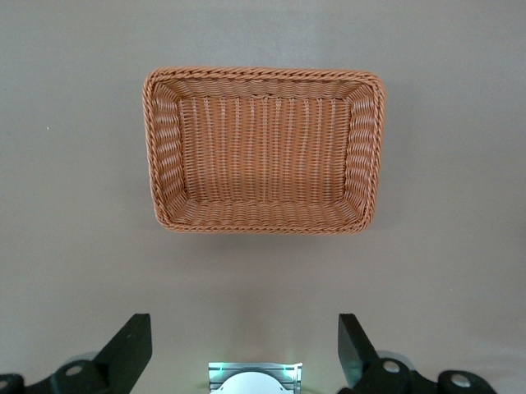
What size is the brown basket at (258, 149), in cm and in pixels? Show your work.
True size ≈ 34.0 cm
Opposite edges: (148, 148), (380, 152)
Size in the image = √((380 − 148)² + (152 − 148)²) = 232 px
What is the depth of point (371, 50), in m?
0.488
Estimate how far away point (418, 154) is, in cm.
53.4
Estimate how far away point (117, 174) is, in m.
0.537
